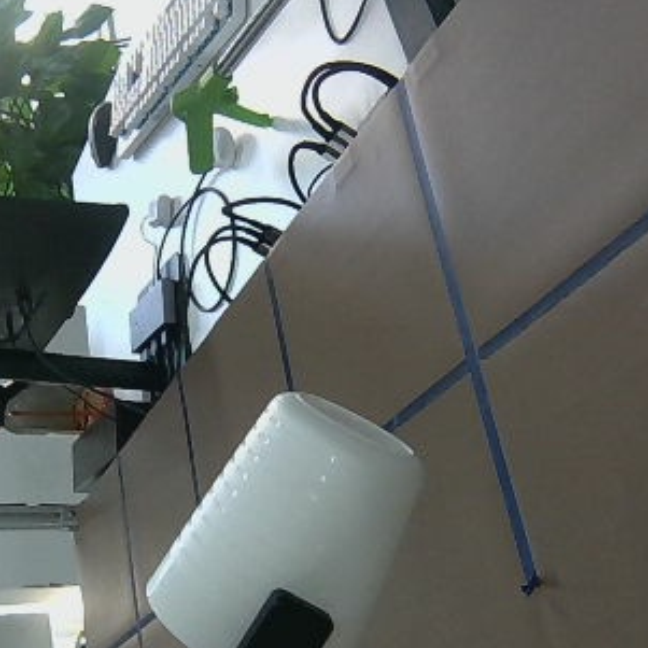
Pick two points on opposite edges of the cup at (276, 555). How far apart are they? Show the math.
Physical size ≈ 8.5 cm
Edges: (240, 641), (339, 407)
Apparent size = sqrt((339 - 240)^2 + (641 - 407)^2) = 254 px
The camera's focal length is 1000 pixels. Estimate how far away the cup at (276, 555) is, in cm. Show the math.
Depth = focal length * physical size / apparent size = 1000 * 8.5 / 254 = 33.5 cm
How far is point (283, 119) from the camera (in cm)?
110.0
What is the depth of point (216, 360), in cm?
105.9
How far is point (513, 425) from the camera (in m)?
0.631
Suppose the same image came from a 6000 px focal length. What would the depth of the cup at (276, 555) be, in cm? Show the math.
Depth = focal length * physical size / apparent size = 6000 * 8.5 / 254 = 200.8 cm
